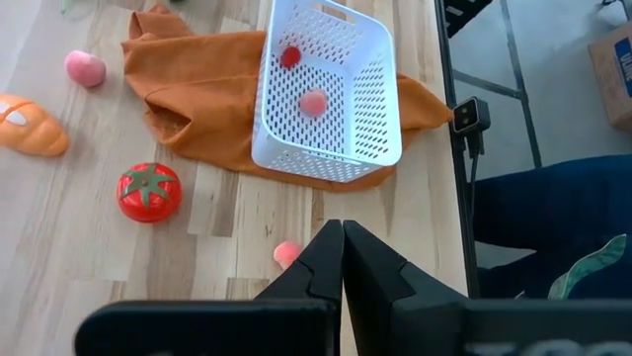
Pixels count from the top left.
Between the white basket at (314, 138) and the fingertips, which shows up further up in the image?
The white basket at (314, 138) is further up in the image.

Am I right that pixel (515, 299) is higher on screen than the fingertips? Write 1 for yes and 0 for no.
0.

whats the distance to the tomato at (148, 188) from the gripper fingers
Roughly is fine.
23 cm, roughly.

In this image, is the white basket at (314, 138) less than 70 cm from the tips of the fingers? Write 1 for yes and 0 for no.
1

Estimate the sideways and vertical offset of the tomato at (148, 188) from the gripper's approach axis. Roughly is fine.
Move 16 cm left and 4 cm down.

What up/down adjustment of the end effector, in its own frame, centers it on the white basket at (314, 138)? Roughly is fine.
Move 3 cm down.

